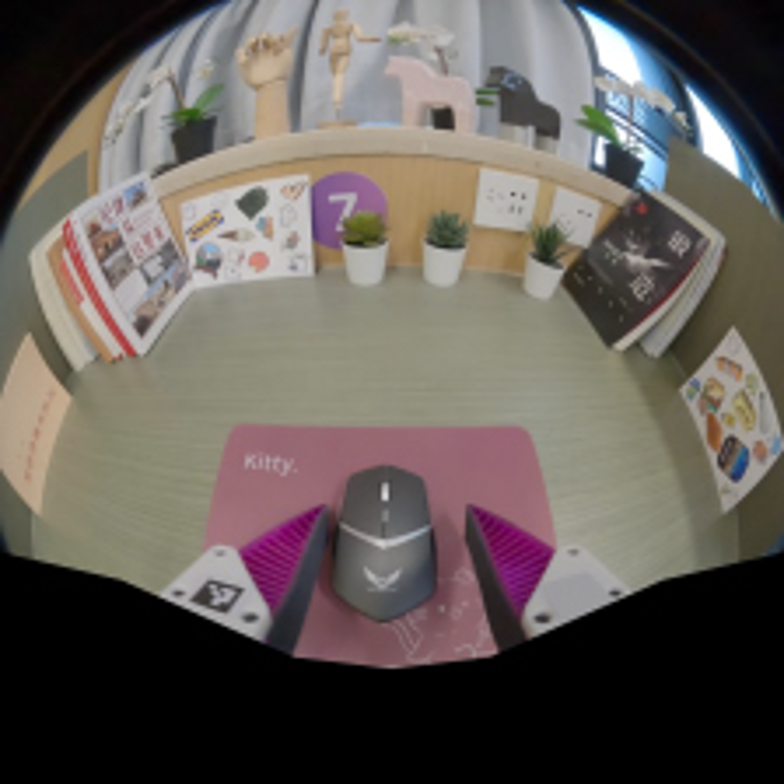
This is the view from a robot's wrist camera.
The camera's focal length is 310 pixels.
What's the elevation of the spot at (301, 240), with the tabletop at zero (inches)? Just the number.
2.1

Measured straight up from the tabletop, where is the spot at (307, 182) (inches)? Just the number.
5.5

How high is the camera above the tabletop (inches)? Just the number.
8.5

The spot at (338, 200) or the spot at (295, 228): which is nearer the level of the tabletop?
spot at (295, 228)

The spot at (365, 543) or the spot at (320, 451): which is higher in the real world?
spot at (365, 543)

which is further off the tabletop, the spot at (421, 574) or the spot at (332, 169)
spot at (332, 169)

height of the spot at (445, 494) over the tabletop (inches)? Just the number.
0.0

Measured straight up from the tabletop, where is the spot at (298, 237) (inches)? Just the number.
2.3

